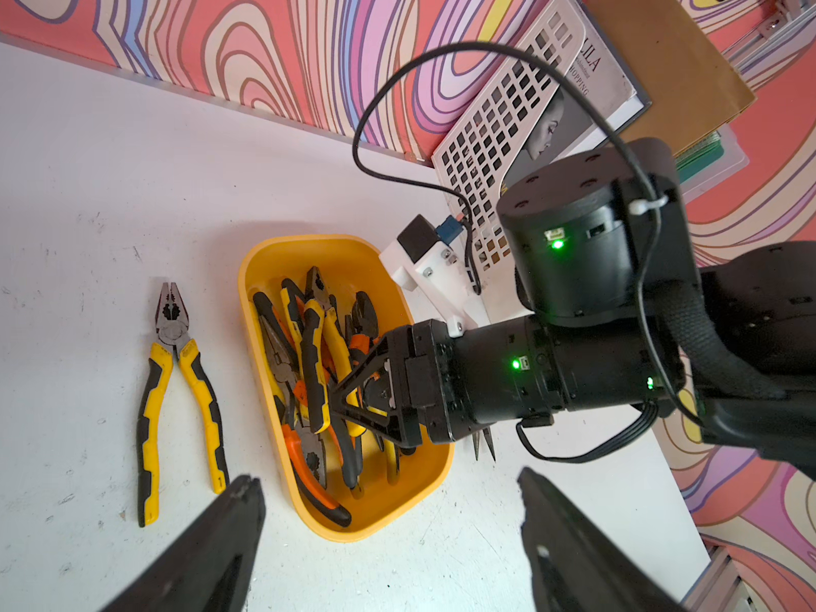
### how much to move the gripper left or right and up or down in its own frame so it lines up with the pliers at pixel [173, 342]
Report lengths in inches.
Left: 7.0 inches, down: 2.7 inches.

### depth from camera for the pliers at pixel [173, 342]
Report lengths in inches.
11.2 inches.

